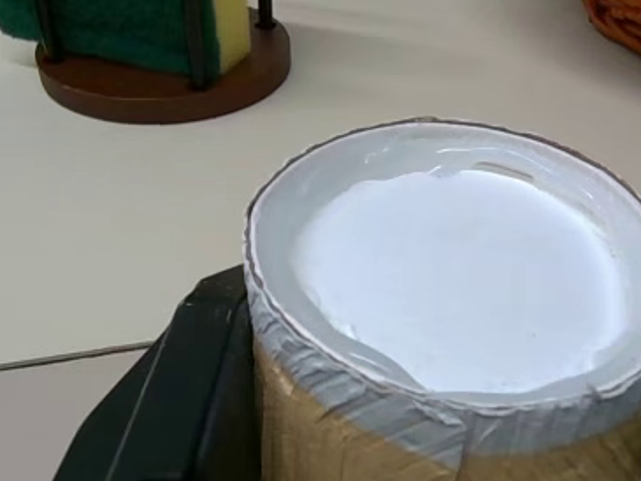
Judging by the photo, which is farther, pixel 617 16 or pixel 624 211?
pixel 617 16

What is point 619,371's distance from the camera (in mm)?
68

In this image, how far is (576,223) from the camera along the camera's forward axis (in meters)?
0.087

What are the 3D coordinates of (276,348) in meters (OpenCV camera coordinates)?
(-0.004, 0.011, 0.073)

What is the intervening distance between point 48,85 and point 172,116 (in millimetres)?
54

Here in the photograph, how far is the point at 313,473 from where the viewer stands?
7.4cm

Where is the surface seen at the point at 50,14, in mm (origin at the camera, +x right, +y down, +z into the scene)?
(-101, -85, 268)

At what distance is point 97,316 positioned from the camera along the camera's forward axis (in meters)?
0.192

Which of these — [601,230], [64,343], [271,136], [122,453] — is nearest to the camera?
[122,453]

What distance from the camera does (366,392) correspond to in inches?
2.58

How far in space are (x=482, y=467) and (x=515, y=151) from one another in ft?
0.154

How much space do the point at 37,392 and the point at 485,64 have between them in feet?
0.758

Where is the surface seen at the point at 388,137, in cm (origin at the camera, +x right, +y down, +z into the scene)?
(1.0, -1.5, 9.8)

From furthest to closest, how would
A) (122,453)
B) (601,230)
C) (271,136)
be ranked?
(271,136) → (601,230) → (122,453)

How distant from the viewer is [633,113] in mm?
272

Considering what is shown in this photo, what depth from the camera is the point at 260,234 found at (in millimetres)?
81

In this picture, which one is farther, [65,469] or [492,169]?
[492,169]

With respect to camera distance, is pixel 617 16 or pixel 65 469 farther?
pixel 617 16

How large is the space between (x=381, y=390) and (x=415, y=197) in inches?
1.34

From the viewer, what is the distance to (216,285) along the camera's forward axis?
9.1 centimetres

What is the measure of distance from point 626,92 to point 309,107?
13.4cm

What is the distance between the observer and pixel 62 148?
258 millimetres
